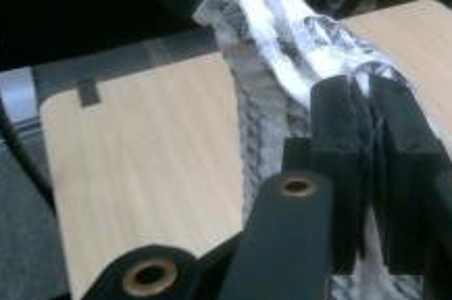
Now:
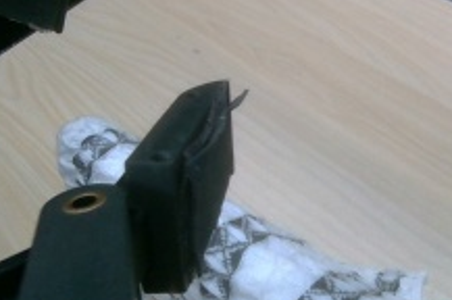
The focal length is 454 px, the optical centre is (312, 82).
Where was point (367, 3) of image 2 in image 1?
out of view
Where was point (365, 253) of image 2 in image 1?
out of view
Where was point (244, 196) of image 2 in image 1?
hidden
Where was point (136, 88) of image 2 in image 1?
hidden
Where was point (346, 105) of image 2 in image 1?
out of view
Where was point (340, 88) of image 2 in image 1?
out of view
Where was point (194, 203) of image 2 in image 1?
on the gripper
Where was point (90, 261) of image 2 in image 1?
on the gripper
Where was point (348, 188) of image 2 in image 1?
out of view
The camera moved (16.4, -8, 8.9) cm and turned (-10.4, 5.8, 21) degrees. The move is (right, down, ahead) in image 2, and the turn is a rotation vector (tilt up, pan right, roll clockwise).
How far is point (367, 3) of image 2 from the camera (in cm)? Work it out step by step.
In image 1: out of view, so can't triangulate
Depth ≈ 48.4 cm
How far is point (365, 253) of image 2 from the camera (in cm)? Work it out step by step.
In image 1: out of view, so can't triangulate
Depth ≈ 31.8 cm
